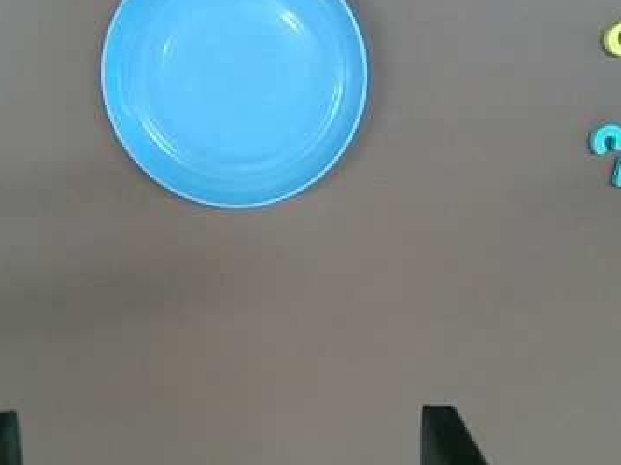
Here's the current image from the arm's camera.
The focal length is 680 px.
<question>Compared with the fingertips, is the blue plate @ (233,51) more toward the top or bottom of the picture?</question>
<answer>Top</answer>
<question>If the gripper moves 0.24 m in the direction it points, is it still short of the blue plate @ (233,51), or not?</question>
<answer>Yes</answer>
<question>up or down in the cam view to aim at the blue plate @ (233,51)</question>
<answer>Up</answer>
